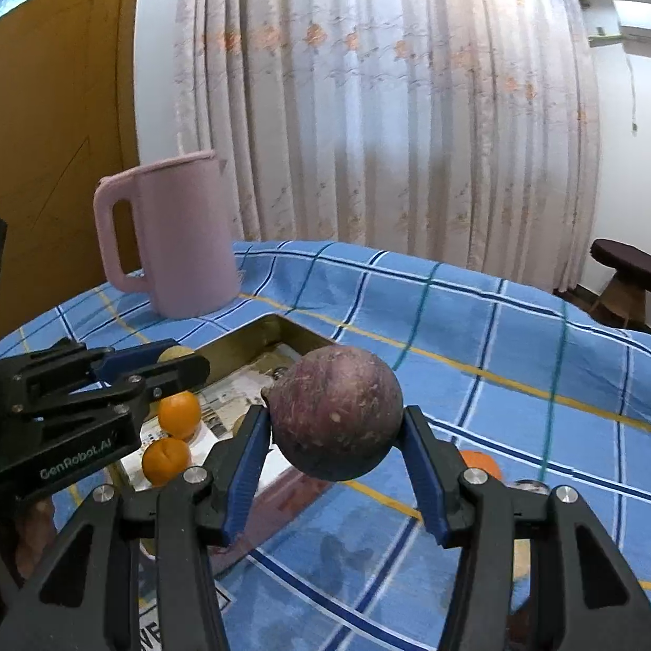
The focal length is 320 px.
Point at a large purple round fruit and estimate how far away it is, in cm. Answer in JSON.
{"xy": [335, 420], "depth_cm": 9.6}
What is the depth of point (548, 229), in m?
1.547
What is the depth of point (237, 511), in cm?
7.2
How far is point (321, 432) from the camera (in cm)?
9.6
